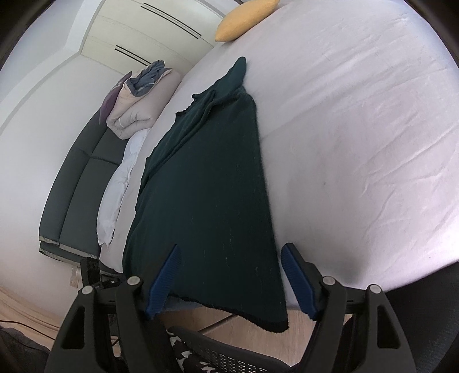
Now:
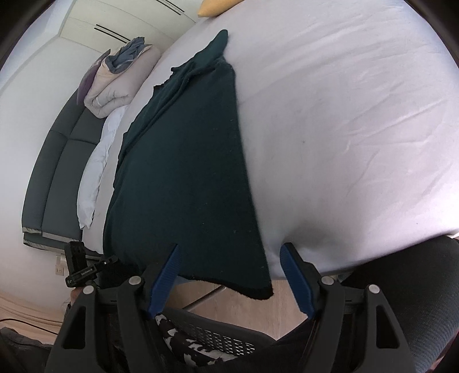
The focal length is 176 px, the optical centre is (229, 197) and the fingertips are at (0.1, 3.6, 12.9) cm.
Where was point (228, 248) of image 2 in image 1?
[251, 283]
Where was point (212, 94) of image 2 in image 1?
[235, 127]
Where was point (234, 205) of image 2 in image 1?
[258, 243]
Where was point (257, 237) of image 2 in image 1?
[278, 274]
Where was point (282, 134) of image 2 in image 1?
[303, 174]
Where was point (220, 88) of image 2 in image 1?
[242, 121]
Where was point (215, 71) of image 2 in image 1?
[236, 103]
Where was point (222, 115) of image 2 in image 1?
[245, 150]
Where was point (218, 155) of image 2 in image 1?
[242, 192]
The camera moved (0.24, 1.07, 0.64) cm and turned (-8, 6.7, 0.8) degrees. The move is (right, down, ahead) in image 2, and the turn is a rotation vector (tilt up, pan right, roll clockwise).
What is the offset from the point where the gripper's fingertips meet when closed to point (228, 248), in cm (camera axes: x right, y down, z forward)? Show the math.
Same point in image 1: (251, 283)
Lens distortion: small
With the camera's turn undone = (251, 283) rotated by (8, -6.7, -0.8) degrees = (231, 254)
Disparity in y = 254 - 248 = 6 px, too small to triangulate
Depth ~ 14.1 cm
Right of the camera = (x - centre x) * depth / focal length = (228 - 229) * 14.1 / 176 = -0.1 cm
Down from the camera = (y - centre y) * depth / focal length = (248 - 197) * 14.1 / 176 = 4.1 cm
From the fingertips = (right, down, depth) - fingertips = (-0.1, 4.1, 14.1) - (0.1, 3.6, 12.9) = (-0.2, 0.5, 1.2) cm
Would closing now pinch that exact spot? maybe
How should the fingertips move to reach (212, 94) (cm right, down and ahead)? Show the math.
Same point in image 1: (235, 127)
Lens distortion: too large to triangulate
Depth ~ 20.4 cm
Right of the camera ~ -2.3 cm
Down from the camera ~ -13.7 cm
From the fingertips = (right, down, depth) - fingertips = (-2.3, -13.7, 20.4) - (0.1, 3.6, 12.9) = (-2.4, -17.3, 7.5) cm
Would closing now pinch that exact spot? no
